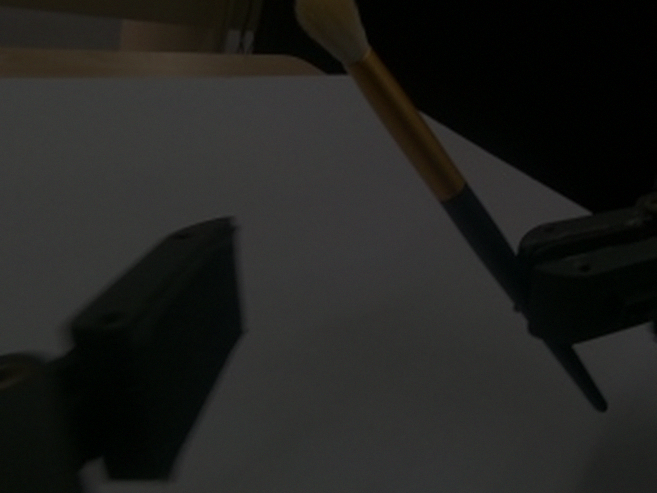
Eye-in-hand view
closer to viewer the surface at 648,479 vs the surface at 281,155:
The surface at 648,479
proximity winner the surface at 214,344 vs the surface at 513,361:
The surface at 214,344
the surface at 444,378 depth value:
9.9 inches
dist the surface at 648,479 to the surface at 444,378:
4.3 inches
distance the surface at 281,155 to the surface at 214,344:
12.2 inches
